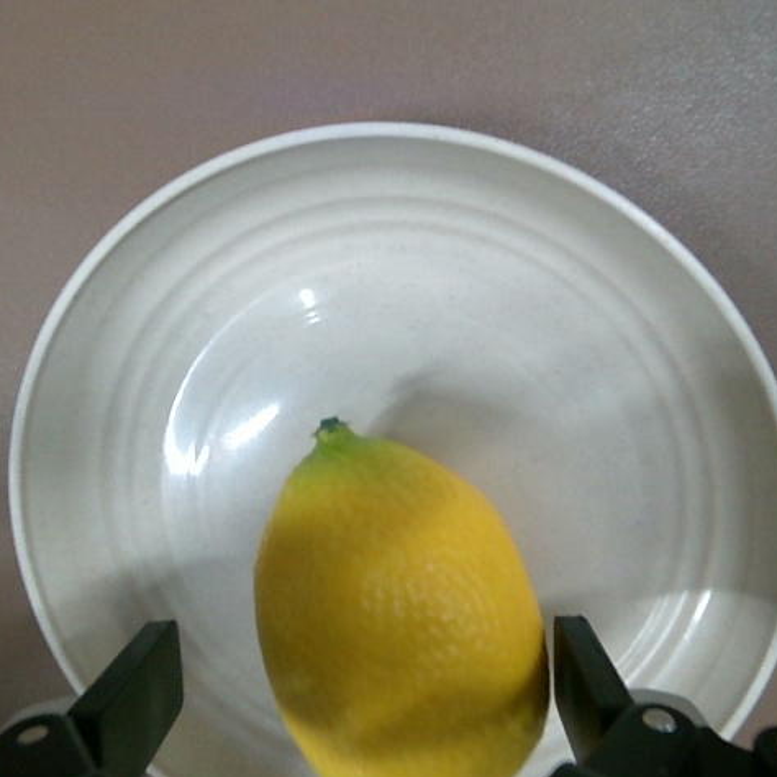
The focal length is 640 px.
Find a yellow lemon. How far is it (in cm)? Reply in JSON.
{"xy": [399, 608], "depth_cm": 12.4}
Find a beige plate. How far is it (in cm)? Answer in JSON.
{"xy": [538, 327], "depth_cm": 15.9}
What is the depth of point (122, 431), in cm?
17.7
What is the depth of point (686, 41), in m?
0.15
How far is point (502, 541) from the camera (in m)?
0.14
